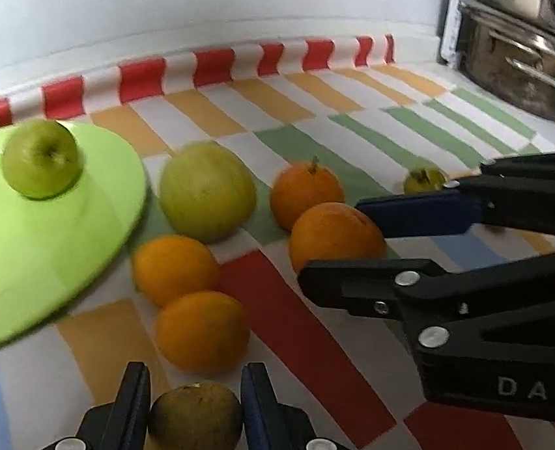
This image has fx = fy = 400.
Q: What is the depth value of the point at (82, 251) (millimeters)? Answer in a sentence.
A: The camera sees the point at (82, 251) at a depth of 174 millimeters.
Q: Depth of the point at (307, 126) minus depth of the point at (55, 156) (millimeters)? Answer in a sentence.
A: The difference in camera distance, the point at (307, 126) minus the point at (55, 156), is 123 millimeters.
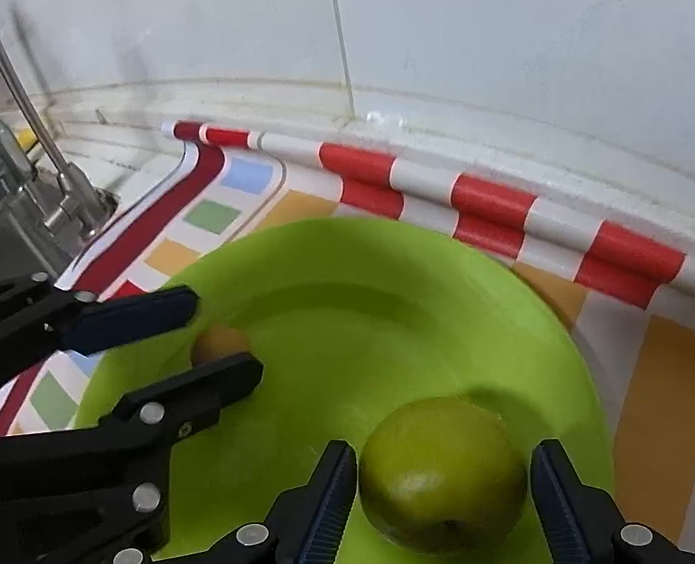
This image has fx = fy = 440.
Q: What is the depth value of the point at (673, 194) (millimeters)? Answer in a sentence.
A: The camera sees the point at (673, 194) at a depth of 143 millimeters.
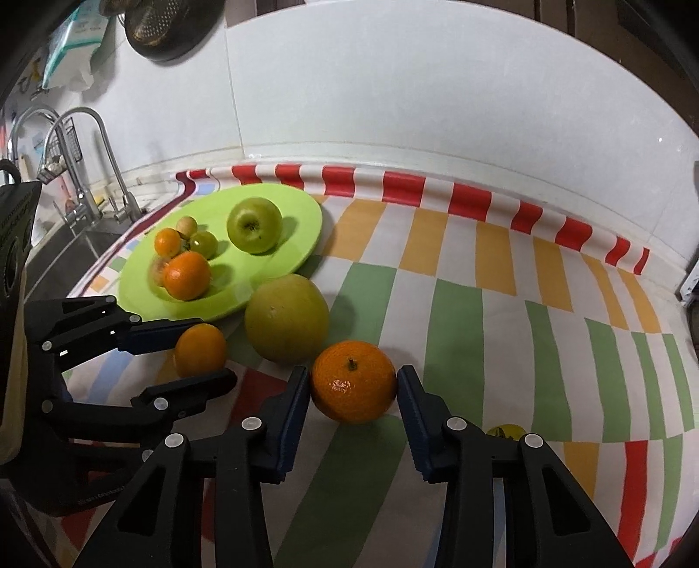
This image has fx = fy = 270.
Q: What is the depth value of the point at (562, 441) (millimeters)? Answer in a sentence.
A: The camera sees the point at (562, 441) at a depth of 111 millimeters.
